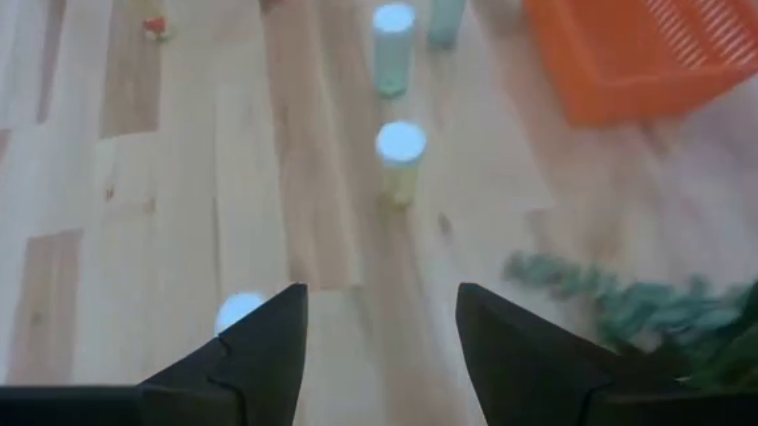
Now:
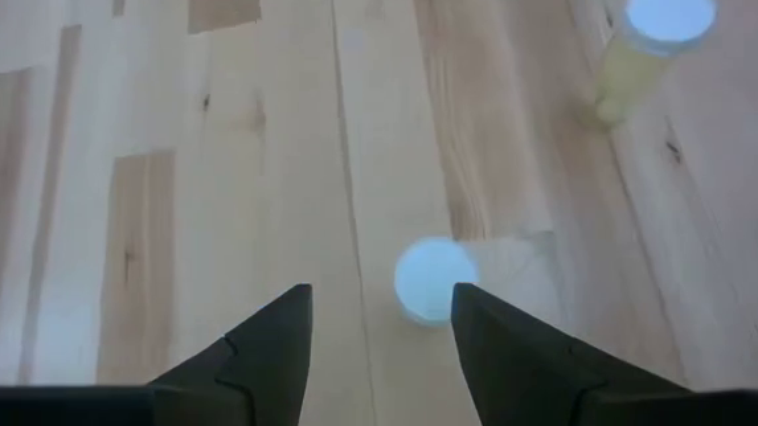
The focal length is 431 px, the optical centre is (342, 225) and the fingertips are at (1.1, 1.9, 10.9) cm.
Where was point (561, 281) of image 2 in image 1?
[366, 322]
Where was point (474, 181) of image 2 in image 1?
[309, 249]
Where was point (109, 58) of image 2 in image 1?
[31, 157]
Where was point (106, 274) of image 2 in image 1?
[15, 336]
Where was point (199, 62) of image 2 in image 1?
[106, 163]
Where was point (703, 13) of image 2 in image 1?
[417, 142]
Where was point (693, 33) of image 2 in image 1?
[412, 155]
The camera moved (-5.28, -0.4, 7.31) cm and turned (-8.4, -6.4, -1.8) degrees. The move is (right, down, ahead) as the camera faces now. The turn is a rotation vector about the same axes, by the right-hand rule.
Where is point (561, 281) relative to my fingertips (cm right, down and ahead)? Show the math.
Match in image 1: (366, 322)
Lens distortion: small
Without the rotation = (366, 322) rotated by (8.4, 6.4, 1.8) degrees = (412, 259)
Disparity in x = 412 - 561 = -149 px
Pixels from centre = 412 - 342 = 70 px
Depth = (focal length * move right - pixels from centre * move ahead) / disparity = (431 * (-5.28) - 70 * 7.31) / (-149) = (-2275.68 - 511.7) / (-149) = -2787.38 / (-149) = 18.7 cm
Right of the camera = (x - centre x) * depth / focal length = (561 - 342) * 18.7 / 431 = 9.5 cm
Down from the camera = (y - centre y) * depth / focal length = (281 - 225) * 18.7 / 431 = 2.4 cm
Offset = (right, down, depth) - fingertips = (9.5, 2.4, 18.7) - (1.1, 1.9, 10.9) = (8.4, 0.5, 7.8) cm
Between the fingers? no
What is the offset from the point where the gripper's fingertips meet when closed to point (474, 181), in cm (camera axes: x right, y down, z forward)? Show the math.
Match in image 1: (309, 249)
Lens distortion: small
Without the rotation = (309, 249) rotated by (8.4, 6.4, 1.8) degrees = (358, 185)
Disparity in x = 358 - 474 = -116 px
Pixels from centre = 358 - 342 = 16 px
Depth = (focal length * move right - pixels from centre * move ahead) / disparity = (431 * (-5.28) - 16 * 7.31) / (-116) = (-2275.68 - 116.96) / (-116) = -2392.64 / (-116) = 20.6 cm
Right of the camera = (x - centre x) * depth / focal length = (474 - 342) * 20.6 / 431 = 6.3 cm
Down from the camera = (y - centre y) * depth / focal length = (181 - 225) * 20.6 / 431 = -2.1 cm
Offset = (right, down, depth) - fingertips = (6.3, -2.1, 20.6) - (1.1, 1.9, 10.9) = (5.2, -4.0, 9.7) cm
Between the fingers? no
